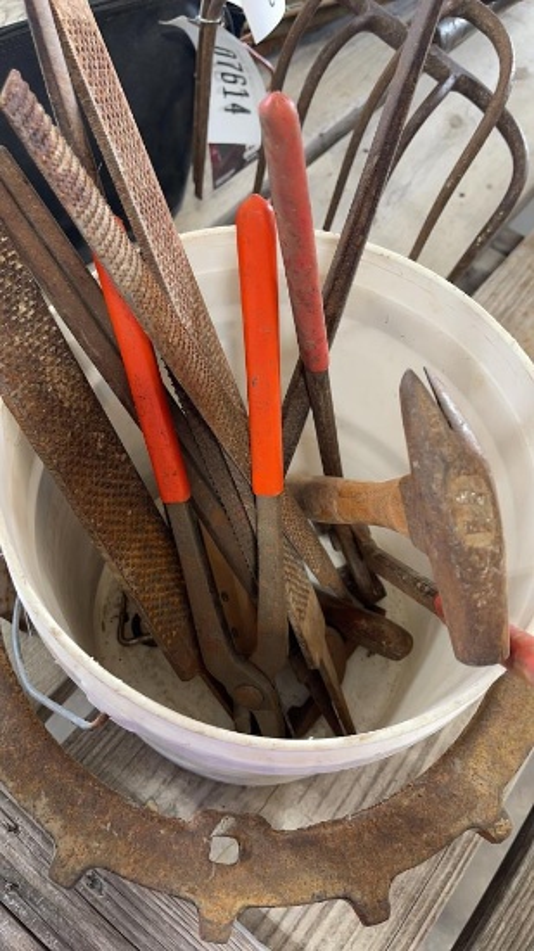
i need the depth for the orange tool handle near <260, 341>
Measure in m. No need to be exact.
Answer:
0.67 metres
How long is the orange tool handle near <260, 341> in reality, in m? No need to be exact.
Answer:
0.14 metres
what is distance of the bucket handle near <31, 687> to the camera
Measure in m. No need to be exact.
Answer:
0.76 metres
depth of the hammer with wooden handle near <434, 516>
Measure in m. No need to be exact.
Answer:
0.59 metres
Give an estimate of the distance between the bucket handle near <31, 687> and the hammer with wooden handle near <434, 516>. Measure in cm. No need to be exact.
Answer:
28 centimetres
